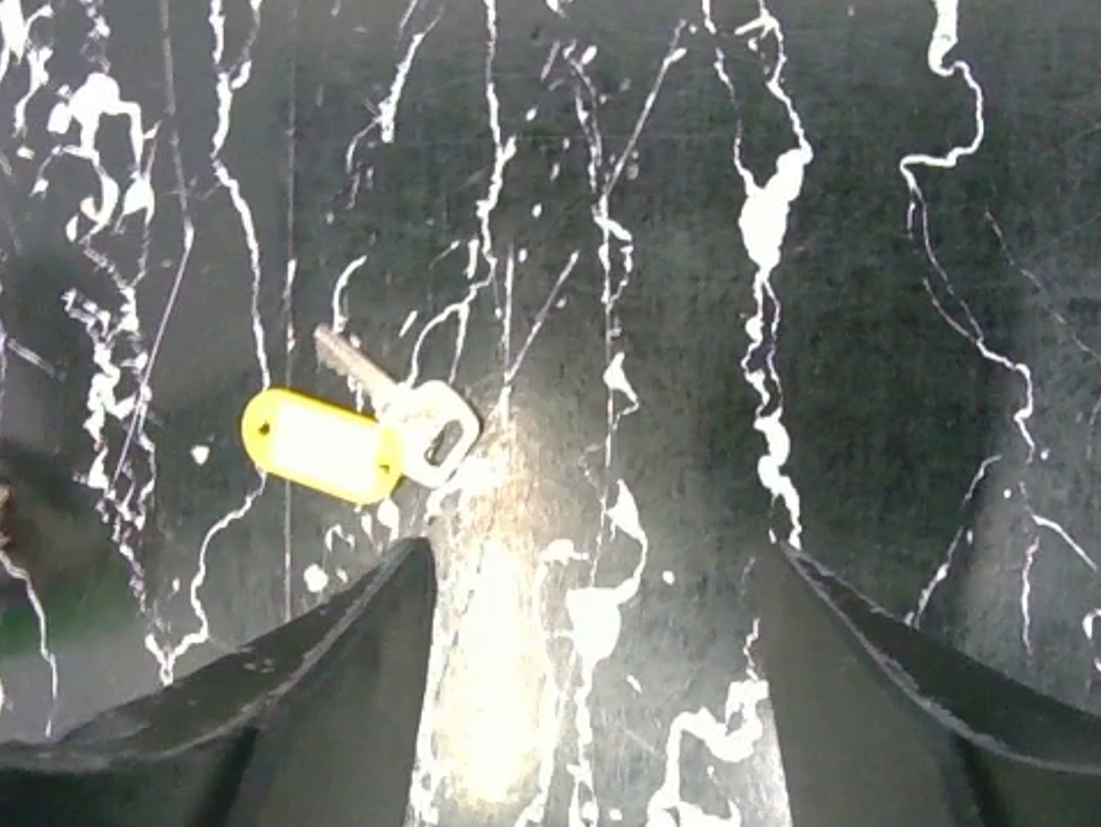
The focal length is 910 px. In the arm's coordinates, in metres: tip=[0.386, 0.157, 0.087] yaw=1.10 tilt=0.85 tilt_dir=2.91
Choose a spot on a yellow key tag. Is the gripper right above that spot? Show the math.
Yellow key tag: at (323, 445)
Spot straight below the gripper: (680, 504)
Error right in the picture: about -0.094 m
Error up in the picture: about 0.014 m
Picture right, in the arm's axes = (cos(yaw), sin(yaw)) = (cos(1.10), sin(1.10)) = (0.454, 0.891)
Picture up, in the arm's axes = (-sin(yaw), cos(yaw)) = (-0.891, 0.454)
Move = error right * picture right + error up * picture up = -0.094 * (0.454, 0.891) + 0.014 * (-0.891, 0.454) = (-0.055, -0.077) m
Target = tip + move = (0.386, 0.157) + (-0.055, -0.077) = (0.331, 0.080) m
Distance to move = sqrt((-0.055)^2 + (-0.077)^2) = 0.095 m
Lined up (within 0.02 m)? 0.095 >= 0.02, so no
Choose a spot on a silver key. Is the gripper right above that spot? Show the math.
Silver key: at (424, 411)
Spot straight below the gripper: (680, 504)
Error right in the picture: about -0.065 m
Error up in the picture: about 0.023 m
Picture right, in the arm's axes = (cos(yaw), sin(yaw)) = (cos(1.10), sin(1.10)) = (0.454, 0.891)
Picture up, in the arm's axes = (-sin(yaw), cos(yaw)) = (-0.891, 0.454)
Move = error right * picture right + error up * picture up = -0.065 * (0.454, 0.891) + 0.023 * (-0.891, 0.454) = (-0.050, -0.047) m
Target = tip + move = (0.386, 0.157) + (-0.050, -0.047) = (0.336, 0.110) m
Distance to move = sqrt((-0.050)^2 + (-0.047)^2) = 0.069 m
Lined up (within 0.02 m)? 0.069 >= 0.02, so no
